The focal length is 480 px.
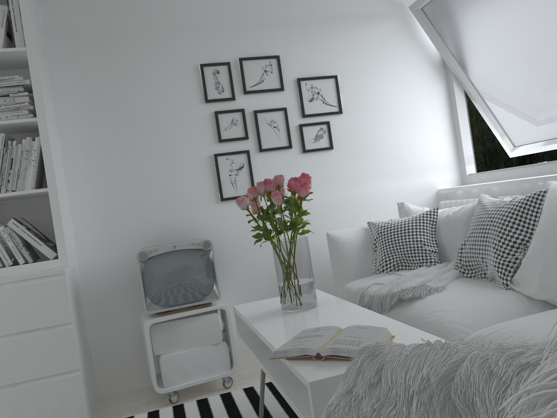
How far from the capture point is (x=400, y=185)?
343 centimetres

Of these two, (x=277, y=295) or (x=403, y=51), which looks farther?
(x=403, y=51)

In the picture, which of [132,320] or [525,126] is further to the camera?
[525,126]

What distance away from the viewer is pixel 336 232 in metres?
3.05

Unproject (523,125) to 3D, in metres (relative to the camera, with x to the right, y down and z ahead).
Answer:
(1.69, -0.57, 3.33)

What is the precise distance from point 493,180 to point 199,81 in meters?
2.05

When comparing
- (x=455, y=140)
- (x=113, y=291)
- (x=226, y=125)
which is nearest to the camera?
(x=113, y=291)

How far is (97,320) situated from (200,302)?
0.71 m

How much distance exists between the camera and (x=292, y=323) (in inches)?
74.3

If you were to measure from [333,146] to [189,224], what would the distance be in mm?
1100

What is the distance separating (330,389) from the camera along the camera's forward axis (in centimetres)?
127

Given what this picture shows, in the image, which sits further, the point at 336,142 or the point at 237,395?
the point at 336,142

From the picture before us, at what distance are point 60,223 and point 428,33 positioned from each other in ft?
8.95

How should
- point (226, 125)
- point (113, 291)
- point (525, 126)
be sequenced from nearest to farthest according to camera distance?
point (113, 291) < point (226, 125) < point (525, 126)

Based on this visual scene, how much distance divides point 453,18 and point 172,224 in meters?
2.28

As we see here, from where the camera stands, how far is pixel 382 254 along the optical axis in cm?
290

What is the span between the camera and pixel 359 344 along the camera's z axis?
140 cm

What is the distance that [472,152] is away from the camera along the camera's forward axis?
3.52m

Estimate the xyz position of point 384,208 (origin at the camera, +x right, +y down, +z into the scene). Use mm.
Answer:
(749, -2, 3395)

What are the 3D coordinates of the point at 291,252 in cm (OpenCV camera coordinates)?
(5, 19, 206)

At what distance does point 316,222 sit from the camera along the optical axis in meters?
3.26

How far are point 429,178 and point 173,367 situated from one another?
85.3 inches

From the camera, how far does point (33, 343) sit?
2.40 meters
